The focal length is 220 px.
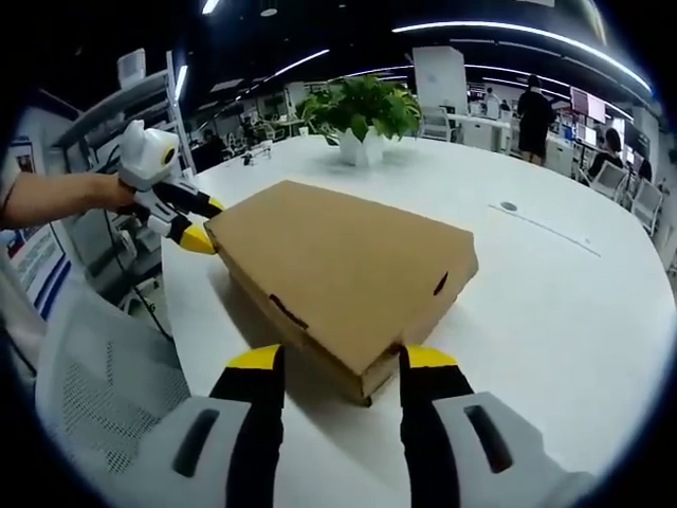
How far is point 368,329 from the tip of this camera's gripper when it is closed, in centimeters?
2.7

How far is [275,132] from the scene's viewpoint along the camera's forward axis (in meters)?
4.96

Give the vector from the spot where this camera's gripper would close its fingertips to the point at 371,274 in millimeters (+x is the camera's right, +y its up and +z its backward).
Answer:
(9, 40, -11)

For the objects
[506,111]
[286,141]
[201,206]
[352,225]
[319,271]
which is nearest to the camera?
[319,271]

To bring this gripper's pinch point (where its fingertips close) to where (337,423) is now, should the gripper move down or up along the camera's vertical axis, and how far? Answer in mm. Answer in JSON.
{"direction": "down", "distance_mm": 89}

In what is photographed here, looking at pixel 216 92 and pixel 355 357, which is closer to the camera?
pixel 355 357

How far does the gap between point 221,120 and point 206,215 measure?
6.77 meters

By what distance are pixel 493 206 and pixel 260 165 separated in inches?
36.97

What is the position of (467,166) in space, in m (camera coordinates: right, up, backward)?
(0.403, 0.263, -0.585)

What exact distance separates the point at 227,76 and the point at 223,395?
266.72 inches

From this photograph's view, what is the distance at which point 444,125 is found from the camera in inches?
100.06

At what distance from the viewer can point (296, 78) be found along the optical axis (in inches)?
198.61

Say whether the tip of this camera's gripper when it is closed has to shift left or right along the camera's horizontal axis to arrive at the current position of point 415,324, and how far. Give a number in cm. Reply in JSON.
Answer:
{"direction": "right", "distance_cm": 3.0}

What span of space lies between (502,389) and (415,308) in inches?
5.68

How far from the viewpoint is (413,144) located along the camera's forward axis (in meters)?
0.87

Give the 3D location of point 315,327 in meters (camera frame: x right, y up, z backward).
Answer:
(-0.012, -0.041, -0.112)

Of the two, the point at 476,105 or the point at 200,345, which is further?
the point at 476,105

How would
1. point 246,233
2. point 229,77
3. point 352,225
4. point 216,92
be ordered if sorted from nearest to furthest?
point 352,225 < point 246,233 < point 229,77 < point 216,92

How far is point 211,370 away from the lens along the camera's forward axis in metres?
0.19

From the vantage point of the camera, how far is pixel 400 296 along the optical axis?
0.396 ft

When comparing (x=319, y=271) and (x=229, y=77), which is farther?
(x=229, y=77)

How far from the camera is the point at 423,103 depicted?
4215 mm

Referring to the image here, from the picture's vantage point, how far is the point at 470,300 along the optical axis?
22.1 centimetres

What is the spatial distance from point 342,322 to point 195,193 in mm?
287

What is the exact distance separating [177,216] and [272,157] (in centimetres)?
95.5

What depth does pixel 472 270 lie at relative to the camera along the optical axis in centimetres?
17.0

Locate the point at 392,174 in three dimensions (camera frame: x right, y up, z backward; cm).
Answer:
(14.8, 20.9, -57.7)
